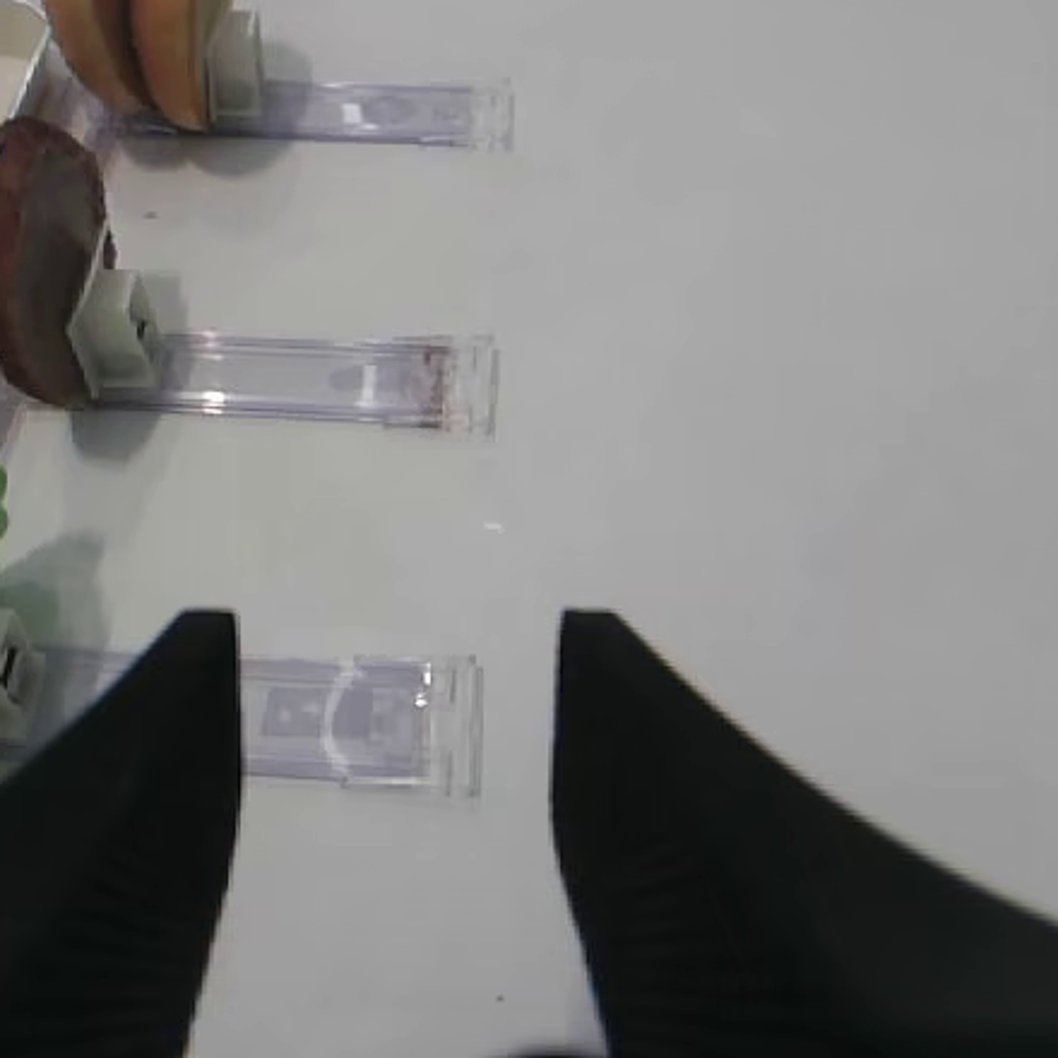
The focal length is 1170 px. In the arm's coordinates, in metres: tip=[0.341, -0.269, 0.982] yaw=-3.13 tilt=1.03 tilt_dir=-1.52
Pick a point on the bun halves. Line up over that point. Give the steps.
Bun halves: pixel (135, 8)
Spot straight below the gripper: below the picture
Error right in the picture ≈ -0.102 m
Error up in the picture ≈ 0.334 m
Picture right, in the arm's axes = (cos(yaw), sin(yaw)) = (cos(-3.13), sin(-3.13)) = (-1.000, -0.012)
Picture up, in the arm's axes = (-sin(yaw), cos(yaw)) = (0.012, -1.000)
Move = error right × picture right + error up × picture up = -0.102 × (-1.000, -0.012) + 0.334 × (0.012, -1.000) = (0.106, -0.333) m
New position = tip + move = (0.341, -0.269) + (0.106, -0.333) = (0.447, -0.602) m
Distance to move = √(0.106² + (-0.333)²) = 0.349 m
Lined up before the move (within 0.02 m)? 0.349 ≥ 0.02, so no
